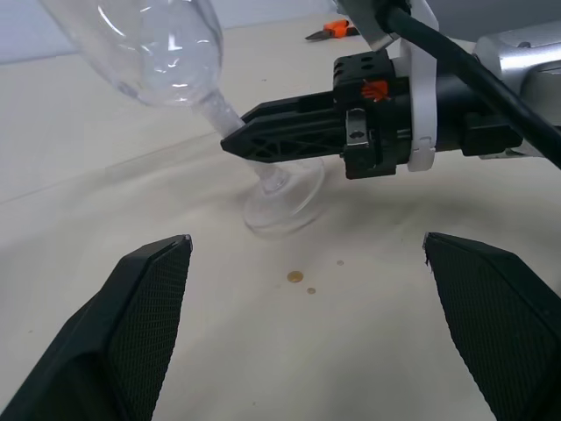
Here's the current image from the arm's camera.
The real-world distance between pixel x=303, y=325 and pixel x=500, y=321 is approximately 13 cm.
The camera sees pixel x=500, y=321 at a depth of 7 cm.
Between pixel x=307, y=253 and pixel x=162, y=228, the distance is 11 cm.
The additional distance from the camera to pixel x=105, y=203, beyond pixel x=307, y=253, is 5 cm.
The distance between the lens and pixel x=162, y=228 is 25 cm.
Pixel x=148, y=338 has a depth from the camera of 7 cm.
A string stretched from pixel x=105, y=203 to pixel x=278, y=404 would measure 21 cm.
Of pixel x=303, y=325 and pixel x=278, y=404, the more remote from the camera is pixel x=303, y=325.
